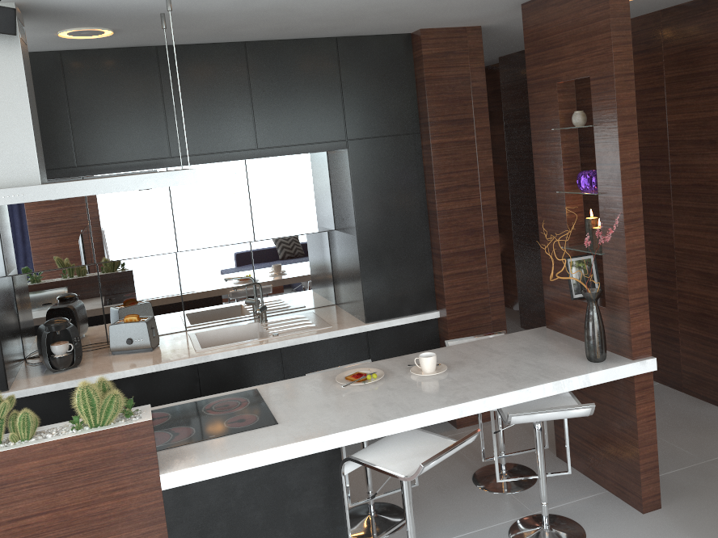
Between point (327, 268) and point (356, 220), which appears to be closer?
point (356, 220)

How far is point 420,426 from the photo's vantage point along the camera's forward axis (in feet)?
9.90

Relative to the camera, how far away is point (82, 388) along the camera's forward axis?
263 centimetres

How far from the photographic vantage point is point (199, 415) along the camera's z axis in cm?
326

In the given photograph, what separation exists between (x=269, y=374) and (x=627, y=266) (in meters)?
2.20

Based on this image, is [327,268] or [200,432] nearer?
[200,432]

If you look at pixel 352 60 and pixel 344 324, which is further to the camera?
pixel 344 324

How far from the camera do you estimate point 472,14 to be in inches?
155

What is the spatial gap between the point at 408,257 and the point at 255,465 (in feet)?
6.83

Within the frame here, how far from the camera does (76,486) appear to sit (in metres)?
2.65

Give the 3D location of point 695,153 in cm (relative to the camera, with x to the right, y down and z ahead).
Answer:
(210, -72, 438)

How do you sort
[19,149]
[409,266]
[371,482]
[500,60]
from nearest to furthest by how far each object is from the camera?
[19,149]
[371,482]
[409,266]
[500,60]

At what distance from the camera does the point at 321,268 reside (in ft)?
16.8

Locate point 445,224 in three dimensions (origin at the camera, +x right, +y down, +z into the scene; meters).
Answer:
(0.54, -0.28, 4.48)

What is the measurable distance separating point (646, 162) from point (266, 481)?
3348 mm

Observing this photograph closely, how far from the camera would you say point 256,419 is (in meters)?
3.13

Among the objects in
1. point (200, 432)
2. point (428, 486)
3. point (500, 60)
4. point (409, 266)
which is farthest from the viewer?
point (500, 60)

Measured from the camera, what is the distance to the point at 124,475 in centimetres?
269

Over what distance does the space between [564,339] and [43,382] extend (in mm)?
2853

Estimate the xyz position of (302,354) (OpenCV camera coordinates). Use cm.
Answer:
(-34, 52, 445)

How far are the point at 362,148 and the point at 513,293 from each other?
3.63 m

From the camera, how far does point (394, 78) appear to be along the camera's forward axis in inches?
173

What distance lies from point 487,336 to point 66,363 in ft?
7.94
